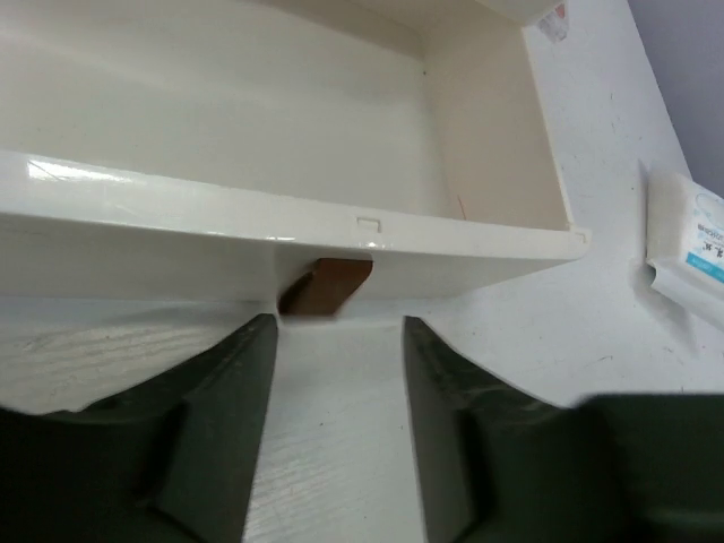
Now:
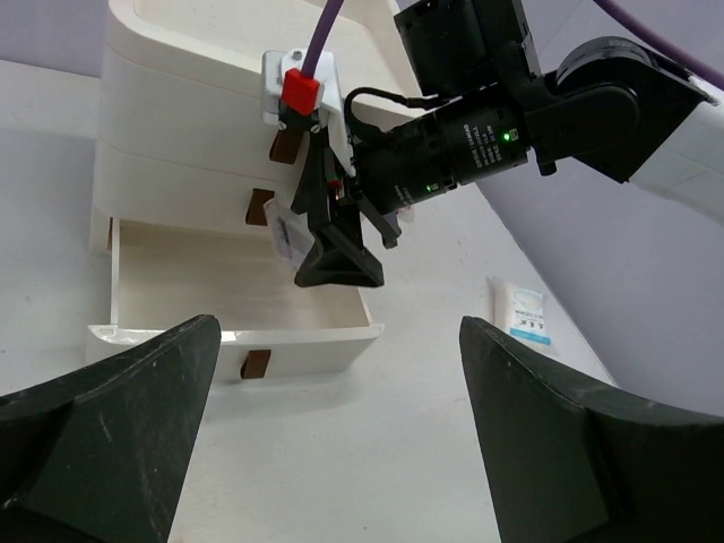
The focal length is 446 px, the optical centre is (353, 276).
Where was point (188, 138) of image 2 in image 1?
out of view
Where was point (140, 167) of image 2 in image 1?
out of view
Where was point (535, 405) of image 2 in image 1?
on the gripper
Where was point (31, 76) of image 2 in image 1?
out of view
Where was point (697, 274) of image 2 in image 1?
out of view
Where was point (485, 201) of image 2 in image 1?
[641, 41]
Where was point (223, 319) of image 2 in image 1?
[235, 147]
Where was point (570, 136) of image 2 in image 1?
moved
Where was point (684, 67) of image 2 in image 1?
moved
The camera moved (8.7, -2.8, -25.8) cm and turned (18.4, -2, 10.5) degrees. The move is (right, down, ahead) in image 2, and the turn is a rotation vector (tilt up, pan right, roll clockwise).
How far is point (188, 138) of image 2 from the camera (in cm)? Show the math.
Match in image 1: out of view, so can't triangulate
Depth: about 34.4 cm
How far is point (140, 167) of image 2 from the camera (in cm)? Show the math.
Match in image 1: out of view, so can't triangulate
Depth: about 35.4 cm
